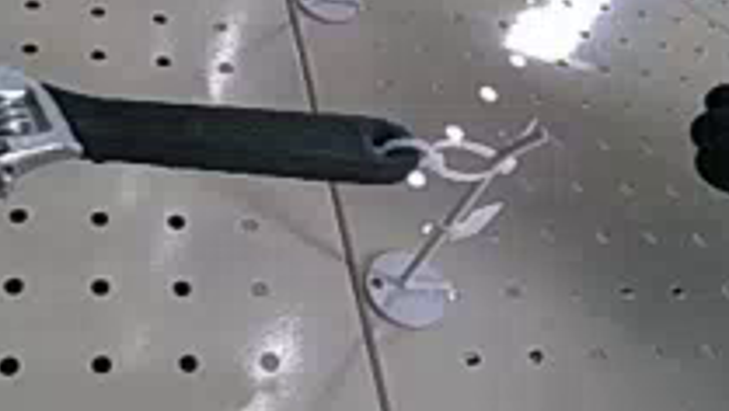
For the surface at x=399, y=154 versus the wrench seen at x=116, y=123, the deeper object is the surface at x=399, y=154.
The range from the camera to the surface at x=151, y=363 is 245mm.
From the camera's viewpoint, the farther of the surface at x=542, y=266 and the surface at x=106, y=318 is the surface at x=542, y=266.
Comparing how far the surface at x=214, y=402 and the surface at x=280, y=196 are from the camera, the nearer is the surface at x=214, y=402.
